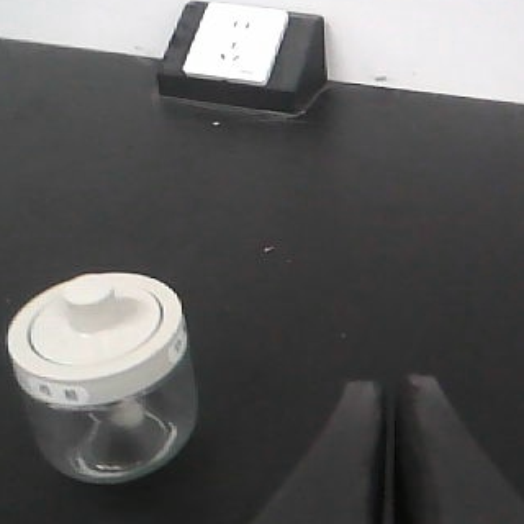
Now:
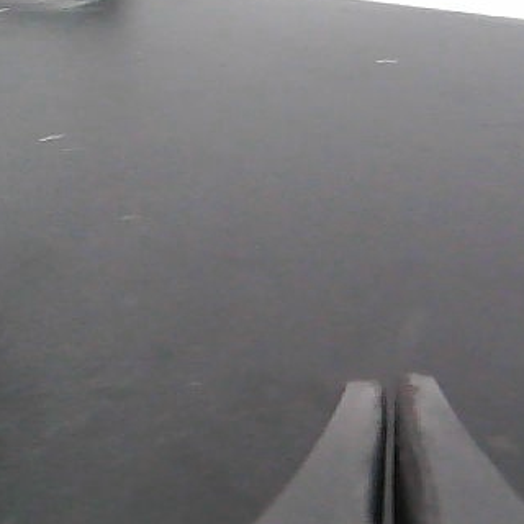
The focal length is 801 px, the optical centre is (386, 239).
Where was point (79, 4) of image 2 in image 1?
[291, 116]
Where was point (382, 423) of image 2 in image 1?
on the gripper
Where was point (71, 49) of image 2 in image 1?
[287, 160]
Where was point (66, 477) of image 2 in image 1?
out of view
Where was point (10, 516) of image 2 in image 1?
out of view
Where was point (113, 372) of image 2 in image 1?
hidden
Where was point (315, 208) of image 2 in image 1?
out of view
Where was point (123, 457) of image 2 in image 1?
out of view
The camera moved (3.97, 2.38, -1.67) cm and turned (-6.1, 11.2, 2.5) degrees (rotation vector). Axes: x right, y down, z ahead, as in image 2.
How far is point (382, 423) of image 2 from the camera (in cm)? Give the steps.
In image 1: it moves with the camera, so can't triangulate
Depth ~ 10.5 cm
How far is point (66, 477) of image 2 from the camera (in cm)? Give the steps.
In image 1: out of view, so can't triangulate
Depth ~ 36.0 cm
